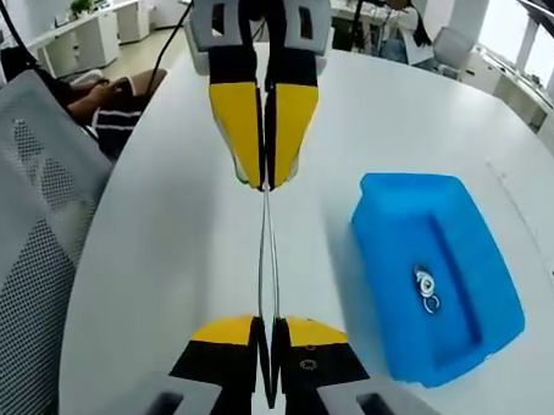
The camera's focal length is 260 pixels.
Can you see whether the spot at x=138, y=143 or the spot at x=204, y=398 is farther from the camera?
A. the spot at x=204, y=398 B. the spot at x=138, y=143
B.
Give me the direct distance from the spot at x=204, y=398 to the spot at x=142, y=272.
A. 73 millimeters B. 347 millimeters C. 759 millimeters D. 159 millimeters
D.
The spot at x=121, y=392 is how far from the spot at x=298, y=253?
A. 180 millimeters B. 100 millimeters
A.
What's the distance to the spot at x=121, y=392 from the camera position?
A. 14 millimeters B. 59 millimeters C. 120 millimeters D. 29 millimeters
C.
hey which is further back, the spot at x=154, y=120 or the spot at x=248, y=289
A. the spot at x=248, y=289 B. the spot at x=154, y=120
B.
